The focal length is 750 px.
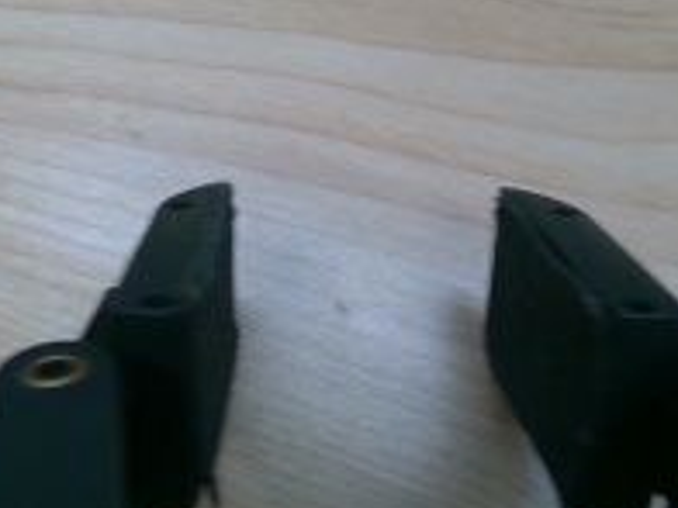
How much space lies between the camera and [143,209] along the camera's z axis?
118 mm

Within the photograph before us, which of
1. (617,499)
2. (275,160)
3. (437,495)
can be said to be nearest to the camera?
(617,499)

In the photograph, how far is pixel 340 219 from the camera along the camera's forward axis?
0.391 ft

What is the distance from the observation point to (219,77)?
0.431 ft

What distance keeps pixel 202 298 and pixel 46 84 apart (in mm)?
77

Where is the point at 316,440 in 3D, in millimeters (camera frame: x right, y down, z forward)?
(-3, 25, 103)

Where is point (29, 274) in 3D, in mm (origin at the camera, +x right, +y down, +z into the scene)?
(-47, 3, 112)

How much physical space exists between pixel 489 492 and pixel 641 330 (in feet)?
0.135

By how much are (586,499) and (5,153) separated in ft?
0.330

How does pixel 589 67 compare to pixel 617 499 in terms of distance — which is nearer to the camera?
pixel 617 499

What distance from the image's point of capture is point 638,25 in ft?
0.468

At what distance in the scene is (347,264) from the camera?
0.115 m

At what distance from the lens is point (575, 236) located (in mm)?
82

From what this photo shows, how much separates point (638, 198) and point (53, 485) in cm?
10.2

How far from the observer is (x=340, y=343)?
0.109 meters

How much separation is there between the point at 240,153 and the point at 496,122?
4.4 cm

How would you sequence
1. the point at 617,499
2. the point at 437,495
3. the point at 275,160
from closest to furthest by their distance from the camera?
the point at 617,499
the point at 437,495
the point at 275,160

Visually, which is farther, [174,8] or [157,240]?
[174,8]

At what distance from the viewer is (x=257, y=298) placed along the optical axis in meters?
0.112

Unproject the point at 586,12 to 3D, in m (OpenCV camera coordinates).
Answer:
(0.047, -0.046, 0.144)

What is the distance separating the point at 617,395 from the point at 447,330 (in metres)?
0.042

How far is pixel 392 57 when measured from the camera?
136mm

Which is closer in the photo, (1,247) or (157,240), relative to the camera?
(157,240)
